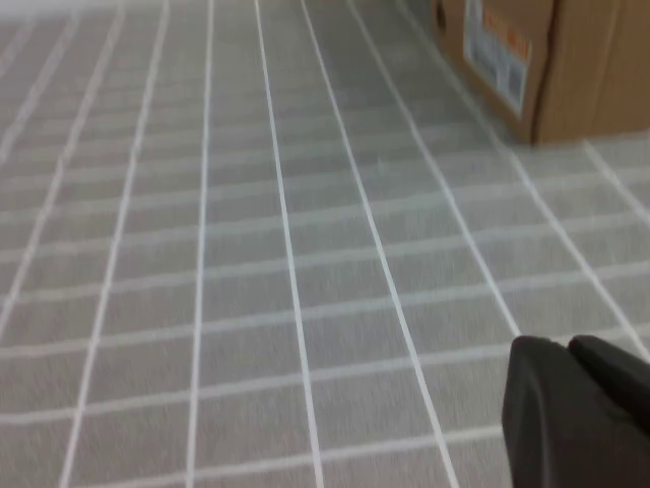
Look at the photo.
Say which is more distant from the camera: the spot at pixel (x=20, y=194) or the spot at pixel (x=418, y=430). Answer: spot at pixel (x=20, y=194)
Say which is more distant from the camera: the spot at pixel (x=393, y=31) or the spot at pixel (x=316, y=215). Answer: spot at pixel (x=393, y=31)
Say which is more distant from the camera: the spot at pixel (x=102, y=18) or the spot at pixel (x=401, y=189). Answer: spot at pixel (x=102, y=18)
Please give distance of the spot at pixel (x=20, y=194) from the spot at pixel (x=393, y=31). Measure in centimeters. Answer: 36.7
Distance from the spot at pixel (x=316, y=215) to the spot at pixel (x=418, y=430) (centimeters)? Answer: 16.0
